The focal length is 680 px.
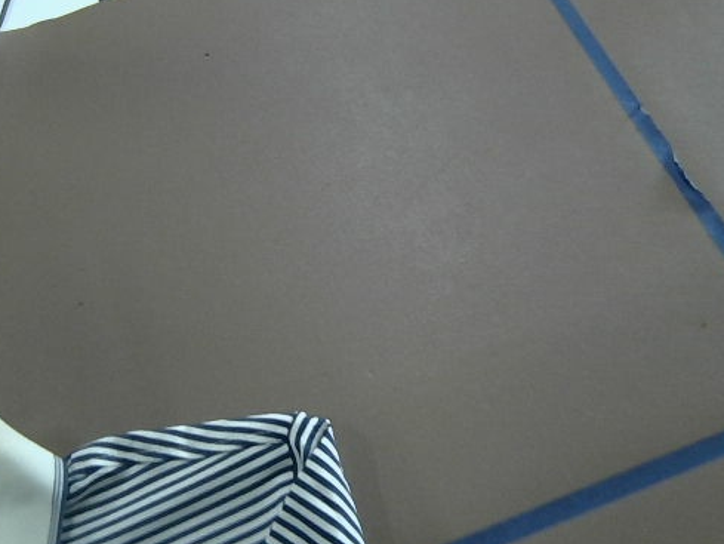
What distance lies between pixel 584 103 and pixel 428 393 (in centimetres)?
19.1

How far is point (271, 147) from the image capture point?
0.40 metres

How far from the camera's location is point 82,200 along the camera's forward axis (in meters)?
0.40

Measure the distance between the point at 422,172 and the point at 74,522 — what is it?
253mm

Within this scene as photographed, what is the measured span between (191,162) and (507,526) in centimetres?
26.3

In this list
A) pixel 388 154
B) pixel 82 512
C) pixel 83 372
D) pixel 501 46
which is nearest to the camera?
pixel 82 512

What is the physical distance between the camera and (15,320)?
36.9cm

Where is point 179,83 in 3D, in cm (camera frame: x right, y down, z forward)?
(-11.4, -11.8, 42.9)

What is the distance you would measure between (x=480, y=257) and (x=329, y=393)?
10.6 centimetres

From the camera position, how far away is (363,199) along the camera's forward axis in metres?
0.38

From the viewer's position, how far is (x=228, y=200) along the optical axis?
15.33 inches

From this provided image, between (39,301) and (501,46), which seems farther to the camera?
(501,46)

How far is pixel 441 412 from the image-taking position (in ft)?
1.08

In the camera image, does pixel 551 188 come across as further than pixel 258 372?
Yes

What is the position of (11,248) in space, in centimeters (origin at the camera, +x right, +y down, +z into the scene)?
(-20.3, -1.4, 38.9)

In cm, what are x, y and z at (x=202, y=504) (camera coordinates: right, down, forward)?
(-7.4, 10.8, 31.1)

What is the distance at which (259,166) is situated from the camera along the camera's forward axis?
39.8 cm

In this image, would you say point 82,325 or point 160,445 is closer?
point 160,445

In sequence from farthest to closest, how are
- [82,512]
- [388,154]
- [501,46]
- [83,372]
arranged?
[501,46] → [388,154] → [83,372] → [82,512]

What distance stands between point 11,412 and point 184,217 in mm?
139

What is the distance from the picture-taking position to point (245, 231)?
0.38 m

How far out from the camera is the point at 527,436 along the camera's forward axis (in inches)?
12.59

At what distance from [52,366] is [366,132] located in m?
0.22
